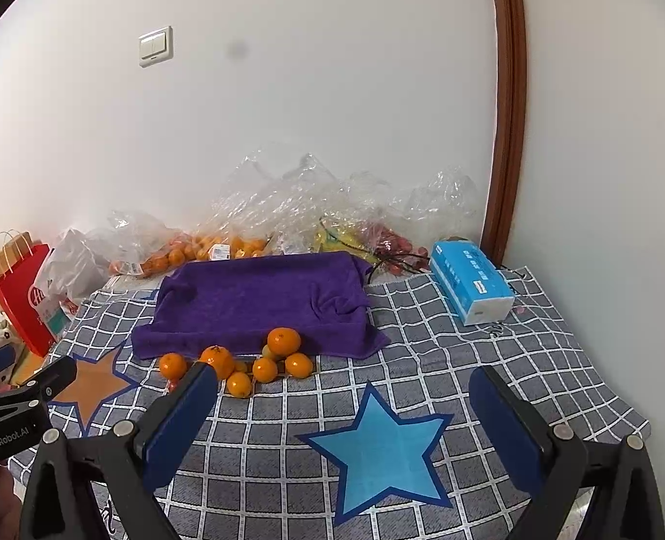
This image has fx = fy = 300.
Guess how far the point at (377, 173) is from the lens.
~64.0 cm
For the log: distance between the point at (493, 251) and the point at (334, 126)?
~50.4 cm
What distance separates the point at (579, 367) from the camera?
~33.8 cm
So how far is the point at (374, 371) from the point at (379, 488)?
~14.6 cm
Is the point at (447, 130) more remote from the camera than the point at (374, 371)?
Yes
